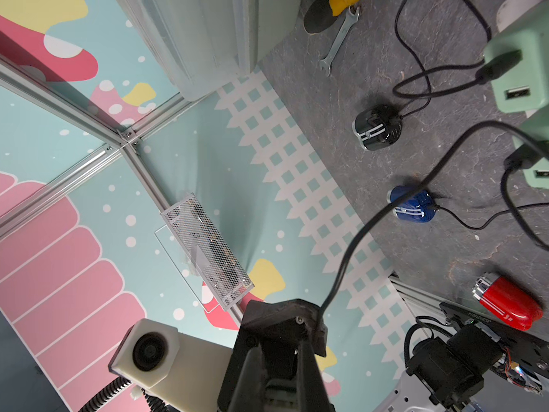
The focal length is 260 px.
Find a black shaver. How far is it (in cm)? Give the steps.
Location: (377, 127)
Edge pixels: (370, 108), (388, 146)
Span in the image = √((388 - 370)² + (146 - 108)²) = 42 px
Real span ≈ 5.5 cm
Depth = focal length · real span / span in the image = 260 · 5.5 / 42 = 34.0 cm
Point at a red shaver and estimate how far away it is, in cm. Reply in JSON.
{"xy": [504, 303], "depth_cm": 33.2}
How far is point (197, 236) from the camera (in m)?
0.595
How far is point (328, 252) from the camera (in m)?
0.768
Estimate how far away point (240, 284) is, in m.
0.614
